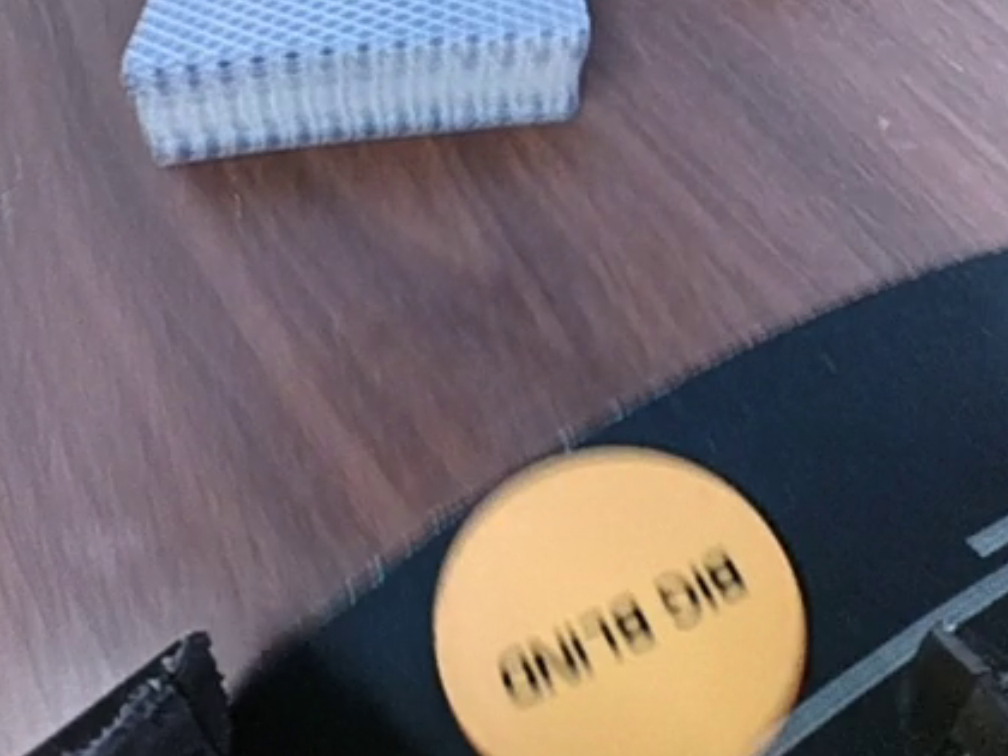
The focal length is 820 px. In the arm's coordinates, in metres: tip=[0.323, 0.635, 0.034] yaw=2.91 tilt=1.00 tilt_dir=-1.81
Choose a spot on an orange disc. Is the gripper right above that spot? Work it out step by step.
Orange disc: at (615, 634)
Spot straight below the gripper: (574, 697)
Offset right in the image ≈ 0.005 m
Offset up in the image ≈ 0.008 m
Image right, in the arm's axes = (cos(yaw), sin(yaw)) = (cos(2.91), sin(2.91)) = (-0.973, 0.230)
Image up, in the arm's axes = (-sin(yaw), cos(yaw)) = (-0.230, -0.973)
Move = offset right × image right + offset up × image up = 0.005 × (-0.973, 0.230) + 0.008 × (-0.230, -0.973) = (-0.007, -0.007) m
Target = tip + move = (0.323, 0.635) + (-0.007, -0.007) = (0.316, 0.628) m
Length of the move = √((-0.007)² + (-0.007)²) = 0.010 m
Lined up (within 0.02 m)? 0.010 < 0.02, so yes
